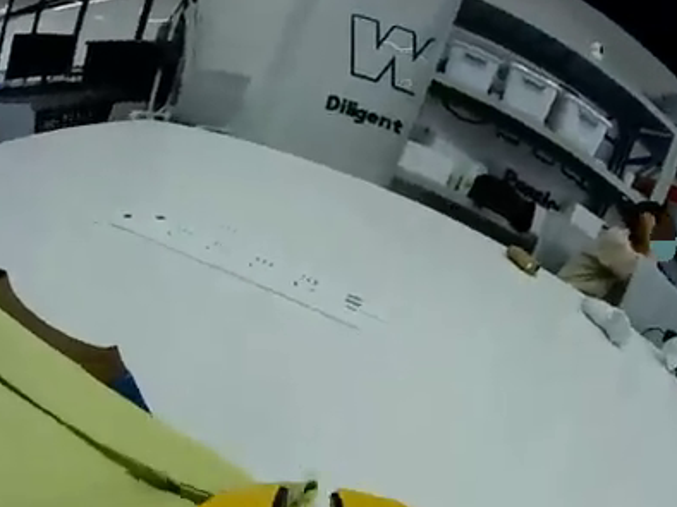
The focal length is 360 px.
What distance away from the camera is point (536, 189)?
2234mm

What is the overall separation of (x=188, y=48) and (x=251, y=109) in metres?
0.617

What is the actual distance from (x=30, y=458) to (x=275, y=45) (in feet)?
7.793

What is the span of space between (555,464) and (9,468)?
324 millimetres

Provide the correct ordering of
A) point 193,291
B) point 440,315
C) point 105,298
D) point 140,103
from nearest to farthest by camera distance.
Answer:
1. point 105,298
2. point 193,291
3. point 440,315
4. point 140,103

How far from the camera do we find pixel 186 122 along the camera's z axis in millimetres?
2046

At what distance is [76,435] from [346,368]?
0.527 ft

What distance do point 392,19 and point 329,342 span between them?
248.8cm

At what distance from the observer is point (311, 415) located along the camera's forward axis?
6.91 inches

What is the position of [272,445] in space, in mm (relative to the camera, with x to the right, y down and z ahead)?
(-30, 88, 149)

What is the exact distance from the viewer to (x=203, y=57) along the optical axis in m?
2.022

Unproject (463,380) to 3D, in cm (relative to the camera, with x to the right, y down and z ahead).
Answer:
(9.7, 9.2, 25.3)

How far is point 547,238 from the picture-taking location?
1716 millimetres

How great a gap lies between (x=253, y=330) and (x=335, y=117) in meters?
2.338

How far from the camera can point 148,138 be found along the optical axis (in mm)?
657

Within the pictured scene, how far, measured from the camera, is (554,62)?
1.738 meters

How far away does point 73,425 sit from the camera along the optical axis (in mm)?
108

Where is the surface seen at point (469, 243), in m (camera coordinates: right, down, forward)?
(0.257, -0.028, 0.683)

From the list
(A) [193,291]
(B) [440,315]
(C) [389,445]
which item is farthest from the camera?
(B) [440,315]

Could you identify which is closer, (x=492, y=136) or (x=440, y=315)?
(x=440, y=315)

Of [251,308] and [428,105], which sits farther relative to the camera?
[428,105]

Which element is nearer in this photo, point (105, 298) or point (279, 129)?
point (105, 298)

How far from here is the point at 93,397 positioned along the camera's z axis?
12.5 centimetres
